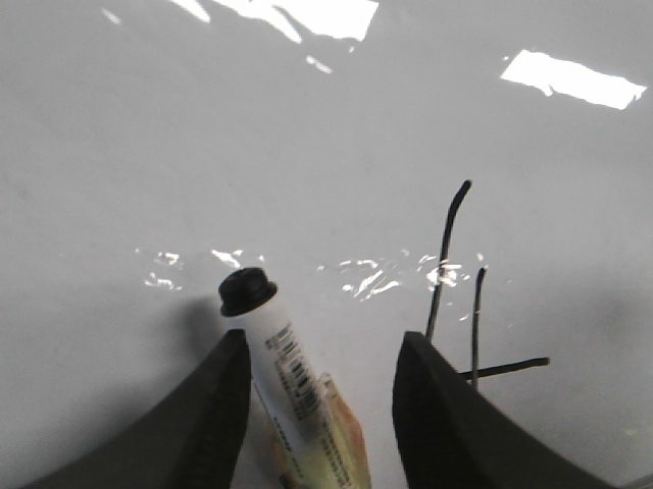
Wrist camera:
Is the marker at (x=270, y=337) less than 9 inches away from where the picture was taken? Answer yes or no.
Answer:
Yes.
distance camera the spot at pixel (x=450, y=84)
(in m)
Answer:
About 0.183 meters.
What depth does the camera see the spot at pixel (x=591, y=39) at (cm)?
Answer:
About 22.4 centimeters.
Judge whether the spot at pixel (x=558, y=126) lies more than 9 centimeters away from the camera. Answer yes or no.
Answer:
Yes.
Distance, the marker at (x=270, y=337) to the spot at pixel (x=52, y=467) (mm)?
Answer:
About 60 millimeters.
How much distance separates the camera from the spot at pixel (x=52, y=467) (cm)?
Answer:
About 12.2 centimeters.
